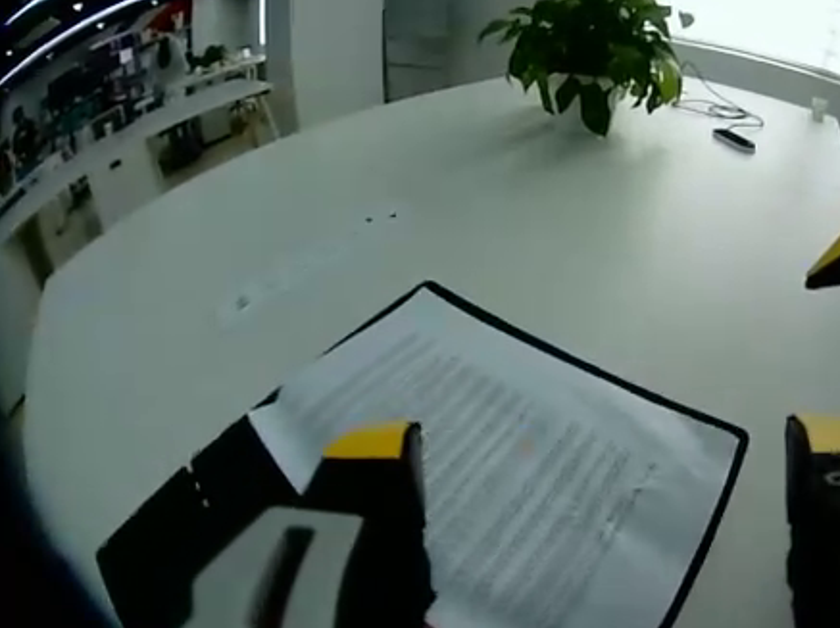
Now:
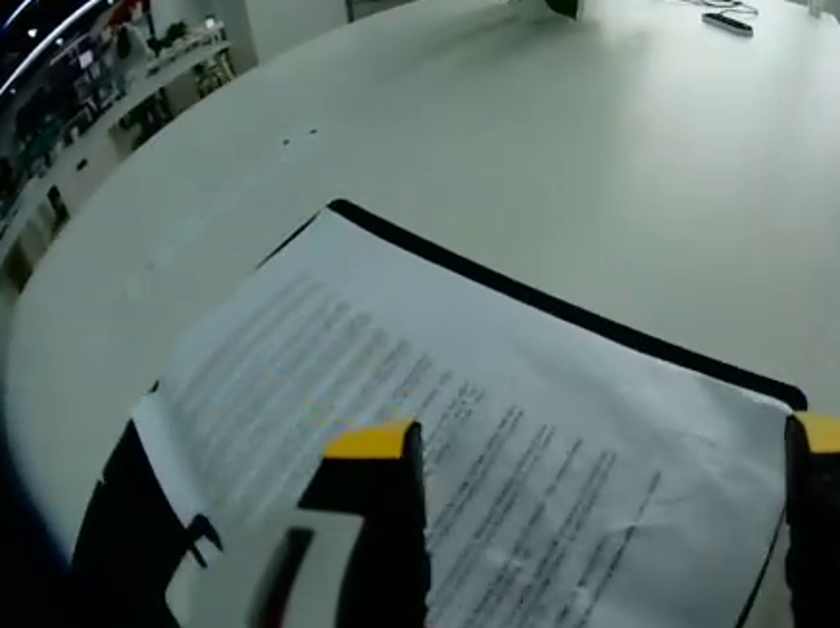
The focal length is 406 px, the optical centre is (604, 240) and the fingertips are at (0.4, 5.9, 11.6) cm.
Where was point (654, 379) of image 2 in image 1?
[654, 416]
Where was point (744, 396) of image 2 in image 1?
[711, 431]
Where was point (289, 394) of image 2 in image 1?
[417, 412]
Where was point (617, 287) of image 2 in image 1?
[632, 361]
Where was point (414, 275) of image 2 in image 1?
[497, 341]
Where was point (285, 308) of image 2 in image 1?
[409, 354]
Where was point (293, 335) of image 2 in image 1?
[419, 373]
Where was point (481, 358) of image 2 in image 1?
[549, 396]
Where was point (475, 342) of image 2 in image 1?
[545, 386]
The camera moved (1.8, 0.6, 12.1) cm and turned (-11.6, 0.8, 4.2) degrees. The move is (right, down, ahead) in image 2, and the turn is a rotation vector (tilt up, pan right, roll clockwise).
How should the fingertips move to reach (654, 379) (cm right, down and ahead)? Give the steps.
Match in image 1: (654, 416)
Lens distortion: too large to triangulate
Depth ≈ 15.5 cm
Right of the camera ≈ 2.0 cm
Down from the camera ≈ 5.6 cm
Offset = (right, down, depth) - fingertips = (2.0, 5.6, 15.5) - (0.4, 5.9, 11.6) = (1.6, -0.3, 3.9) cm
If I closed now, would that point be between the fingertips? no
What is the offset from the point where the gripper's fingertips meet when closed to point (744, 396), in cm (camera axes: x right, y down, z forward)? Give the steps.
Match in image 1: (711, 431)
Lens distortion: too large to triangulate
Depth ≈ 15.2 cm
Right of the camera ≈ 5.8 cm
Down from the camera ≈ 6.5 cm
Offset = (right, down, depth) - fingertips = (5.8, 6.5, 15.2) - (0.4, 5.9, 11.6) = (5.4, 0.6, 3.6) cm
If I closed now, would that point be between the fingertips? no
